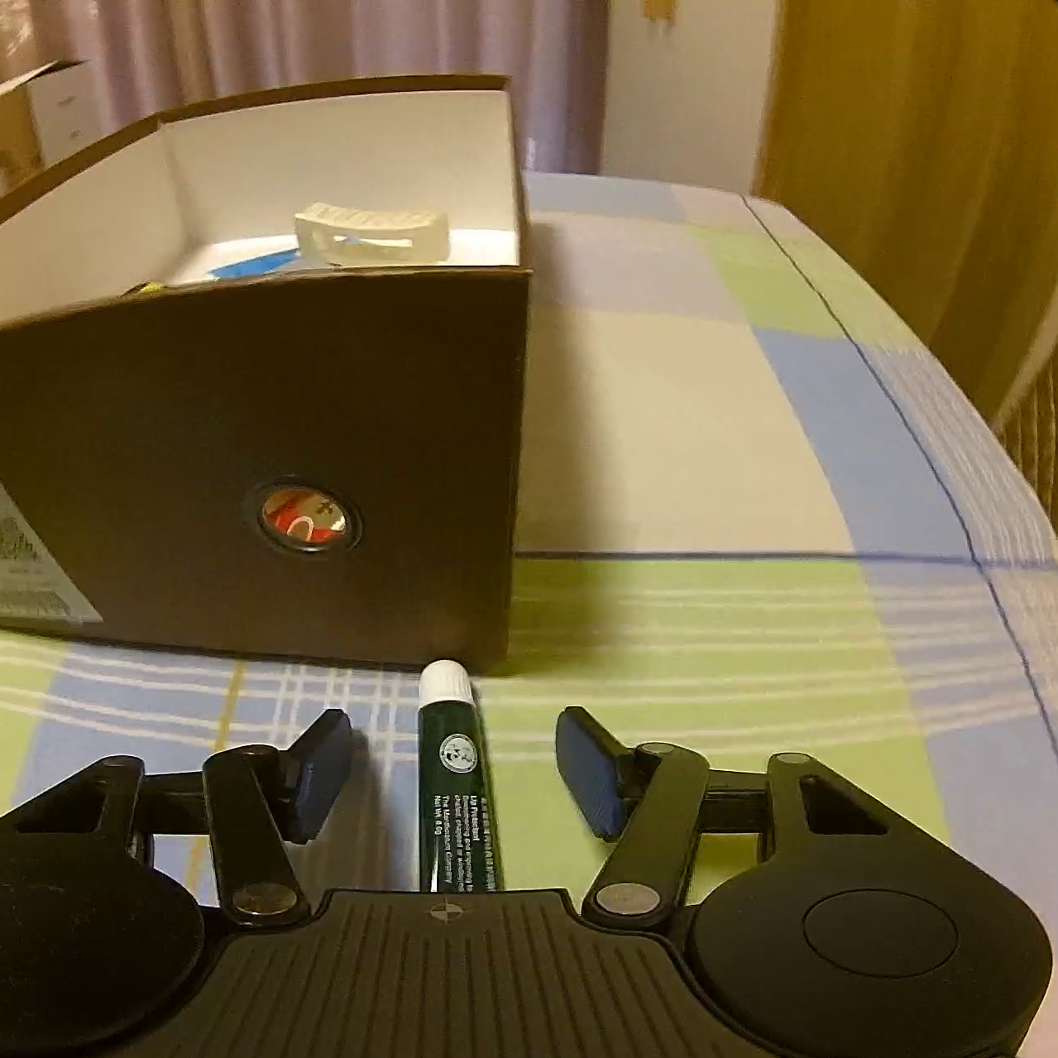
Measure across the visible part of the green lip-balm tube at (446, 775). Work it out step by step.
Physical span ≈ 1.5 cm
Opposite edges: (418, 776), (488, 775)
Span in the image = √((488 − 418)² + (776 − 775)²) = 70 px
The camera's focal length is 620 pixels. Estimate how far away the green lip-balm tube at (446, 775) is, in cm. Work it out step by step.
Depth = focal length × physical span / span in the image = 620 × 1.5 / 70 = 13.3 cm
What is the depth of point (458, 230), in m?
0.372
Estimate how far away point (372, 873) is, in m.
0.141
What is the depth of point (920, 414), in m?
0.252
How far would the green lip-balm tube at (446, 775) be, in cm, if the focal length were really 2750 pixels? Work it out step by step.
Depth = focal length × physical span / span in the image = 2750 × 1.5 / 70 = 58.9 cm
